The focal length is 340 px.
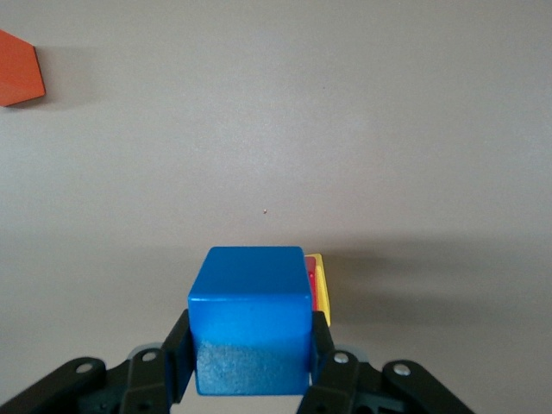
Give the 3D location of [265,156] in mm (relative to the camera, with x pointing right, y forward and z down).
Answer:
(-12, 302, -47)

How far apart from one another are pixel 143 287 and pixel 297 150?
0.653ft

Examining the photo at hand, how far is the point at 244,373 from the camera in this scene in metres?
0.137

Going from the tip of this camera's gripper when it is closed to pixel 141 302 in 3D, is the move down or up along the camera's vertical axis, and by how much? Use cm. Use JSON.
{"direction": "down", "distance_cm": 3.3}

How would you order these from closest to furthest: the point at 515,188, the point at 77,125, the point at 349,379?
1. the point at 349,379
2. the point at 515,188
3. the point at 77,125

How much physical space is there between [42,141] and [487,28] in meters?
0.419

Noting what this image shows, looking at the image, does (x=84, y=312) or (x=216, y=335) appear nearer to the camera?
(x=216, y=335)

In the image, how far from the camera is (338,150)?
294mm

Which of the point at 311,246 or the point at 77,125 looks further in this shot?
the point at 77,125

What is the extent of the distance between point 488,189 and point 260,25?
24.4cm

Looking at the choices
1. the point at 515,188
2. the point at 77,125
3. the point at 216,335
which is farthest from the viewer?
the point at 77,125

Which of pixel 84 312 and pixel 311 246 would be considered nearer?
pixel 311 246

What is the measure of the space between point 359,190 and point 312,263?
8.0 cm

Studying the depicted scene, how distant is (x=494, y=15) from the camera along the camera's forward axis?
0.272m

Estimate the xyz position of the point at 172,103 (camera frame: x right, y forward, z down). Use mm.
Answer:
(-99, 310, -98)

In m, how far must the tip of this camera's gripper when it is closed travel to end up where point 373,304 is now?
0.168

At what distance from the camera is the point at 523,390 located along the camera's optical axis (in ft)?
0.943

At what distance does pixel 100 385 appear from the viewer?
10.4 cm

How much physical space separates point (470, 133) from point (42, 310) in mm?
443

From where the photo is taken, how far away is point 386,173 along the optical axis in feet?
0.952

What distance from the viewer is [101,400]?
10.1 centimetres

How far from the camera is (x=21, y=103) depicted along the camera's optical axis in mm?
328

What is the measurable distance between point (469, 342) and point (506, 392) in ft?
0.173

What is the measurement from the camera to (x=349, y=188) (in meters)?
0.295

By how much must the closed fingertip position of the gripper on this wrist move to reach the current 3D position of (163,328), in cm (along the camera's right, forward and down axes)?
(-10.1, 16.1, 5.8)

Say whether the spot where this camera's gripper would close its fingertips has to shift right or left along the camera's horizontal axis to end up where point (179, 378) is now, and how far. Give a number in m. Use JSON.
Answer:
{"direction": "left", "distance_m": 0.026}

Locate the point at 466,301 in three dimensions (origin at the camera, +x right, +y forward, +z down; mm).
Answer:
(164, 288, 81)
